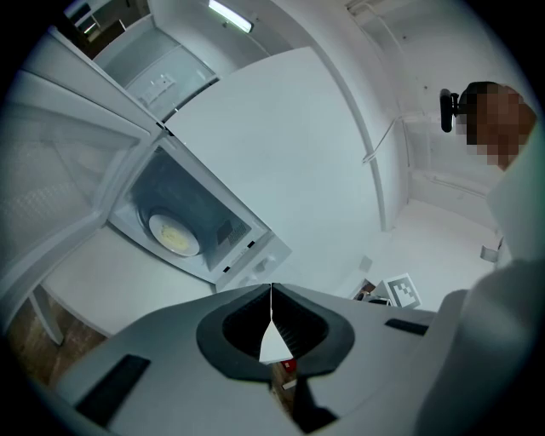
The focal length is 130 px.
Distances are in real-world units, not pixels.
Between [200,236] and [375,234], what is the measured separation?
204.4cm

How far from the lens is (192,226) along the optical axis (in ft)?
1.471

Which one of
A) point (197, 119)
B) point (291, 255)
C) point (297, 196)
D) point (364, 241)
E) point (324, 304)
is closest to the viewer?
point (324, 304)

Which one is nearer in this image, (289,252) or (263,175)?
(289,252)

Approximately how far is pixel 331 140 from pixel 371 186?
29.23 inches

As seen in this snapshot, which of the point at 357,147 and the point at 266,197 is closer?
the point at 266,197

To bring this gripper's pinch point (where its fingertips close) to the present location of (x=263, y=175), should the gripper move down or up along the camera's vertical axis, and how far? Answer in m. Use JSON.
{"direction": "up", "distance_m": 0.298}

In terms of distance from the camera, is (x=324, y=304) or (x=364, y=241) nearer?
(x=324, y=304)

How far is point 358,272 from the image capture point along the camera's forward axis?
1608 mm

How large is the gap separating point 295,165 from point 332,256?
97.3 centimetres

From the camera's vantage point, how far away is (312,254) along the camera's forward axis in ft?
3.498

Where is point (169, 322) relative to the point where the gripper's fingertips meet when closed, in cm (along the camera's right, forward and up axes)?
(-5.7, -6.8, 0.4)

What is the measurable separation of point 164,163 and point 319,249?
118.2cm

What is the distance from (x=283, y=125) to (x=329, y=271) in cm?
141.1

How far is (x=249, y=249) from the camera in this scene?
1.164ft

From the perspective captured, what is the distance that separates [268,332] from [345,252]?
4.093 feet

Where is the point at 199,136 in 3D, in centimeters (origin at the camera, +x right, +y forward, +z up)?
(-34.3, 50.4, 39.7)

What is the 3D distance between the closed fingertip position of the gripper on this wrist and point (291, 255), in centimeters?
90.4

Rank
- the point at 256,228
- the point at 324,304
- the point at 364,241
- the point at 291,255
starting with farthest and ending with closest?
the point at 364,241 → the point at 291,255 → the point at 256,228 → the point at 324,304

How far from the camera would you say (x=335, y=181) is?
91.1 centimetres

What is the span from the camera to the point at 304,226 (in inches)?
36.55

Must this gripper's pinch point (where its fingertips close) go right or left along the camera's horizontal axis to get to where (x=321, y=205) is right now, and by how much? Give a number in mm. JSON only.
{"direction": "right", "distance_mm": 364}

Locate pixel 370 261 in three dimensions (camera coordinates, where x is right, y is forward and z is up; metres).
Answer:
(1.396, 1.527, -0.599)

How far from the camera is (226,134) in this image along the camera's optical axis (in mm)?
550

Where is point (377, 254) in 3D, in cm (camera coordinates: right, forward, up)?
(157.3, 156.8, -51.2)

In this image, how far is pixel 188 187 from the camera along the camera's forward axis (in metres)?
0.455

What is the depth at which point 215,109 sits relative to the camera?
0.484 m
